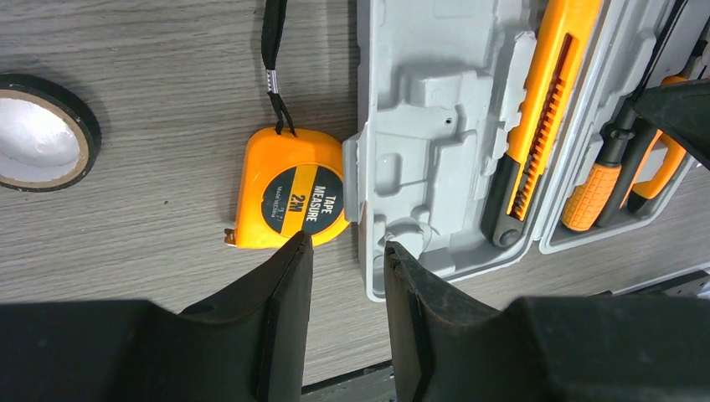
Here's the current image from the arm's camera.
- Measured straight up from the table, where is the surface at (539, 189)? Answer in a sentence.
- It's 0.8in up.
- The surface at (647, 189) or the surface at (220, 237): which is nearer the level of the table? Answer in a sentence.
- The surface at (220, 237) is lower.
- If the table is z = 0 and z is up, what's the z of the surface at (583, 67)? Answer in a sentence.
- Its height is 0.8in.
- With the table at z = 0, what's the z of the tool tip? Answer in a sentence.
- The tips are 2.2in up.
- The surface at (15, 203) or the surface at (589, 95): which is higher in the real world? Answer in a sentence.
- It's the surface at (589, 95).
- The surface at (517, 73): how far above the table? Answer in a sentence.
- It's 0.7in up.
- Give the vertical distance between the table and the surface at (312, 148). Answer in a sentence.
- Its height is 0.6in.
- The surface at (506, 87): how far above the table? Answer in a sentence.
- It's 0.7in up.
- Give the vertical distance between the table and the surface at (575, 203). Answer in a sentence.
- It's 0.7in up.
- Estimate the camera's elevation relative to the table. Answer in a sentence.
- It's 6.4in up.
